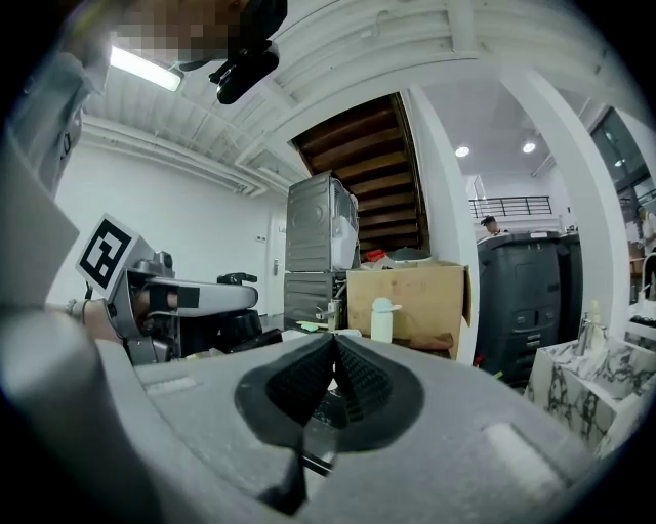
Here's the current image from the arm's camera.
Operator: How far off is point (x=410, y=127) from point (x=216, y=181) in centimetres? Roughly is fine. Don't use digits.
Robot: two hundred eighty-nine centimetres
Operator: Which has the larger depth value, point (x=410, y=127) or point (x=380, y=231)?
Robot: point (x=380, y=231)
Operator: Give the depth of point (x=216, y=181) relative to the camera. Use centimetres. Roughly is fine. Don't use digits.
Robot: one hundred ninety-nine centimetres
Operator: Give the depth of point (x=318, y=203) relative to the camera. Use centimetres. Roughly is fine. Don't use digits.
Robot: one hundred twenty-three centimetres
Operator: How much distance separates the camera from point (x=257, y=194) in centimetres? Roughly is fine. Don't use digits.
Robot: two hundred forty-nine centimetres
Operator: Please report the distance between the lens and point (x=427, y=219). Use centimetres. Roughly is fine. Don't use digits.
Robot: two hundred thirty centimetres
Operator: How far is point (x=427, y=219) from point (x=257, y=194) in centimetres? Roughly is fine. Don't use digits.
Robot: two hundred ninety-five centimetres
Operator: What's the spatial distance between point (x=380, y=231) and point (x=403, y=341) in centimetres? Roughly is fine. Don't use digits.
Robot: two hundred nineteen centimetres
